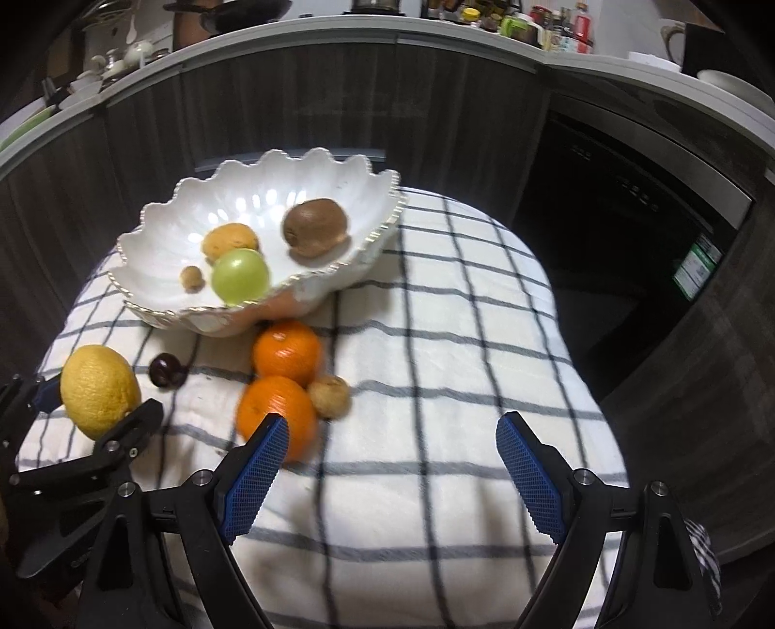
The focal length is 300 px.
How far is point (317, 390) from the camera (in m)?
0.171
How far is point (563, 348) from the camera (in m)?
0.237
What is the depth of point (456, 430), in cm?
18.2
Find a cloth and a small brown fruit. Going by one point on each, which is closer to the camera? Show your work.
Cloth: at (405, 525), depth ~ 14.1 cm
Small brown fruit: at (329, 392), depth ~ 17.1 cm
Compare the depths: 14.1 < 17.1
Answer: cloth
